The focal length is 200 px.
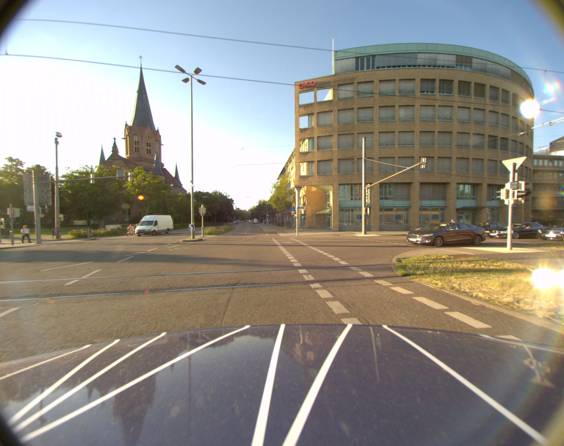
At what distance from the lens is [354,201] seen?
28570mm

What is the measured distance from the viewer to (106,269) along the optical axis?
7.19m

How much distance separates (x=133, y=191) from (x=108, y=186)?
13.1 meters

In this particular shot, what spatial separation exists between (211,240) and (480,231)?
65.3 ft

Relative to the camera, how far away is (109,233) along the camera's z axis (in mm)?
28543

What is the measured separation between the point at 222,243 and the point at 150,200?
32927 mm

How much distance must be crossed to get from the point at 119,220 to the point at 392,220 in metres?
79.0

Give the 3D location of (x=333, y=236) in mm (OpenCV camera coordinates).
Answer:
(5760, 1278, 22420)

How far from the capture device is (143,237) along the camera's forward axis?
24276 mm

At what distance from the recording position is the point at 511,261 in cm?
757

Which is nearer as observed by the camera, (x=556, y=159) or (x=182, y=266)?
(x=182, y=266)

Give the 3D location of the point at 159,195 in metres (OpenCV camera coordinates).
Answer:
(-28.30, -6.84, 45.45)

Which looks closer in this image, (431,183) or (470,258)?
(470,258)

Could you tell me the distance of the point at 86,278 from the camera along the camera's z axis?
616 cm

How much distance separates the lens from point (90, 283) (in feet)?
18.7

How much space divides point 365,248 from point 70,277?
12.4m

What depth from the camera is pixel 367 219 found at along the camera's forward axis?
28.5m

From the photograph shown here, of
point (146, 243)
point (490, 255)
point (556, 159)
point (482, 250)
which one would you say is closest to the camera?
point (490, 255)

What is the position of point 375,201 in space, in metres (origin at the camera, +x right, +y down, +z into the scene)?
(12.86, -3.36, 27.55)

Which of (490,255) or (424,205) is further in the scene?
(424,205)

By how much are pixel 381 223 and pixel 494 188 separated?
19.4 m

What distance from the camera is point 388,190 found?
28.1 meters

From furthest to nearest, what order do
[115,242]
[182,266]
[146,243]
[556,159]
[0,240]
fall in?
1. [556,159]
2. [0,240]
3. [115,242]
4. [146,243]
5. [182,266]
